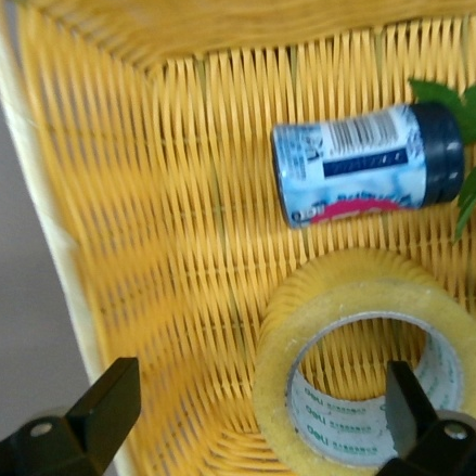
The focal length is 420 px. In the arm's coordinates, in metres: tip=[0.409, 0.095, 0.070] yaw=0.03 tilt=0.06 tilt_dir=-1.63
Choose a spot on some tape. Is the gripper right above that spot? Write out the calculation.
Tape: pixel (321, 433)
Spot straight below the gripper: (269, 343)
Offset right in the image ≈ 0.023 m
Offset up in the image ≈ -0.055 m
Image right, in the arm's axes = (cos(yaw), sin(yaw)) = (cos(0.03), sin(0.03)) = (1.000, 0.030)
Image up, in the arm's axes = (-sin(yaw), cos(yaw)) = (-0.030, 1.000)
Move = offset right × image right + offset up × image up = 0.023 × (1.000, 0.030) + (-0.055) × (-0.030, 1.000) = (0.025, -0.054) m
Target = tip + move = (0.409, 0.095) + (0.025, -0.054) = (0.434, 0.041) m
Length of the move = √(0.025² + (-0.054)²) = 0.060 m
Lined up (within 0.02 m)? 0.060 ≥ 0.02, so no
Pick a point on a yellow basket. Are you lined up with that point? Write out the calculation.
Yellow basket: pixel (148, 74)
Spot straight below the gripper: (269, 343)
Offset right in the image ≈ -0.057 m
Offset up in the image ≈ 0.121 m
Image right, in the arm's axes = (cos(yaw), sin(yaw)) = (cos(0.03), sin(0.03)) = (1.000, 0.030)
Image up, in the arm's axes = (-sin(yaw), cos(yaw)) = (-0.030, 1.000)
Move = offset right × image right + offset up × image up = -0.057 × (1.000, 0.030) + 0.121 × (-0.030, 1.000) = (-0.061, 0.119) m
Target = tip + move = (0.409, 0.095) + (-0.061, 0.119) = (0.348, 0.214) m
Length of the move = √((-0.061)² + 0.119²) = 0.134 m
Lined up (within 0.02 m)? 0.134 ≥ 0.02, so no
